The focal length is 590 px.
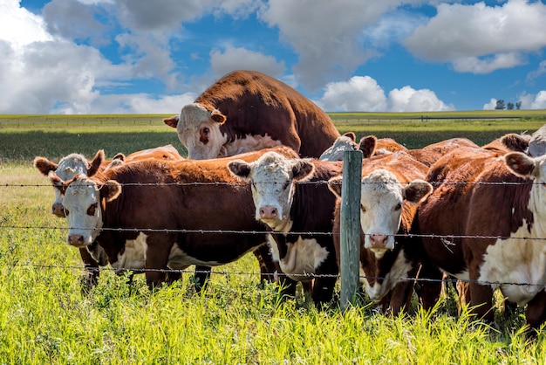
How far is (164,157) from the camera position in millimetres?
9266

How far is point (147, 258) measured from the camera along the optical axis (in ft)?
22.1

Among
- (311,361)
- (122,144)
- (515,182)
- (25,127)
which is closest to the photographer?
(311,361)

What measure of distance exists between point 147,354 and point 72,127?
223ft

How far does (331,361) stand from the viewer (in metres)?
3.86

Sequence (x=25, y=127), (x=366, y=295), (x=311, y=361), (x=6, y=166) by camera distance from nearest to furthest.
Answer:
(x=311, y=361)
(x=366, y=295)
(x=6, y=166)
(x=25, y=127)

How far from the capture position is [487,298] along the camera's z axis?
16.3ft

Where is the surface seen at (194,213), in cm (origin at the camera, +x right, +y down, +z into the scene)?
(-95, 37, 710)

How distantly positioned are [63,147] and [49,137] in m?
9.03

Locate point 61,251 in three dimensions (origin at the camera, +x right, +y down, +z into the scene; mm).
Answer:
(-3178, 1029, 8852)

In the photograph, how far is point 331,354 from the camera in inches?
155

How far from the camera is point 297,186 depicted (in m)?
6.84

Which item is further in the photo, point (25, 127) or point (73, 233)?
point (25, 127)

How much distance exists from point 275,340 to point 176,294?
2.07m

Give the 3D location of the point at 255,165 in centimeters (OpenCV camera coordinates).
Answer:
(-20, -19, 669)

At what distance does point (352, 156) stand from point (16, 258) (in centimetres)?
480

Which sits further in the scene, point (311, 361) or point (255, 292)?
point (255, 292)

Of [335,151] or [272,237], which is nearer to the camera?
[272,237]

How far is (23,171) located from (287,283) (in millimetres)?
19818

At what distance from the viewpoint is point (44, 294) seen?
5645 millimetres

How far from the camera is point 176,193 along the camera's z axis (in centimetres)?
706

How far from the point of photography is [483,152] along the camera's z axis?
6977 mm

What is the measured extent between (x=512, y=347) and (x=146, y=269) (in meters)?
3.93
